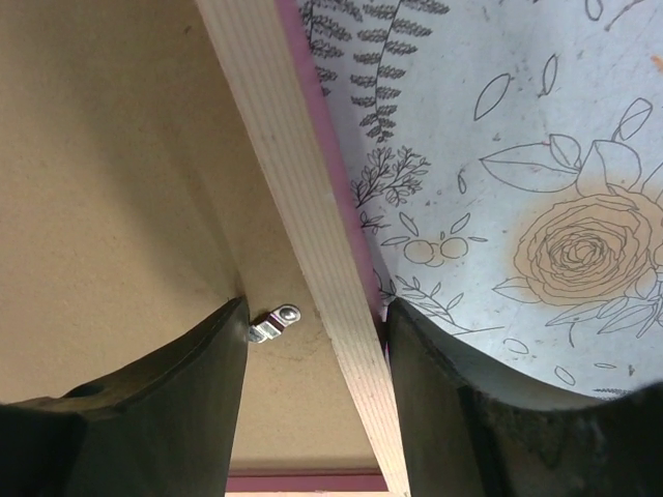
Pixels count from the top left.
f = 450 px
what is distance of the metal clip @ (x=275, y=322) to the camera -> 159 millimeters
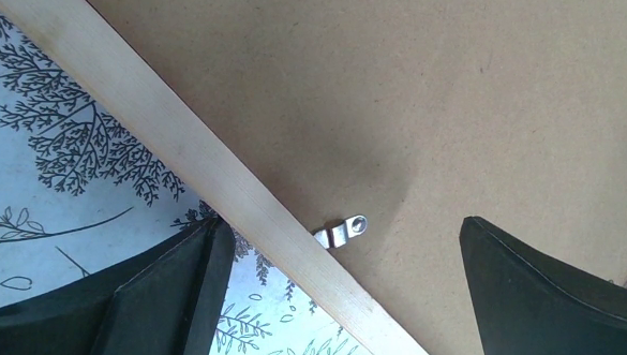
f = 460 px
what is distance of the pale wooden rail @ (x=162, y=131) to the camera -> 125 millimeters
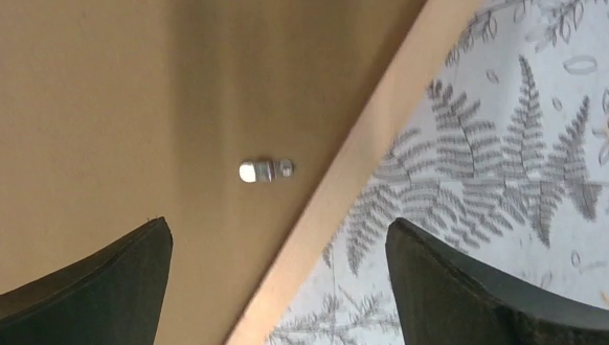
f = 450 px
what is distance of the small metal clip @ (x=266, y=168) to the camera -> 196 millimeters
